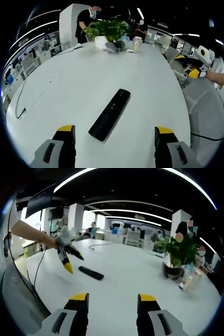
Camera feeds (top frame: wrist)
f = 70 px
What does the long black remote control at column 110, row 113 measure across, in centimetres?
The long black remote control at column 110, row 113 has a width of 4.0 cm.
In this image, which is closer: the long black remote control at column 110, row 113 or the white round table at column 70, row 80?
Depth-wise, of the long black remote control at column 110, row 113 and the white round table at column 70, row 80, the nearer is the long black remote control.
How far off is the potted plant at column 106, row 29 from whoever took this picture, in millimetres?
Looking through the camera, the potted plant at column 106, row 29 is about 395 mm away.
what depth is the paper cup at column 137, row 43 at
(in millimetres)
The paper cup at column 137, row 43 has a depth from the camera of 481 mm.
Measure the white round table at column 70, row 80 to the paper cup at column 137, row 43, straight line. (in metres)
The vector from the white round table at column 70, row 80 to the paper cup at column 137, row 43 has a length of 0.533 m.
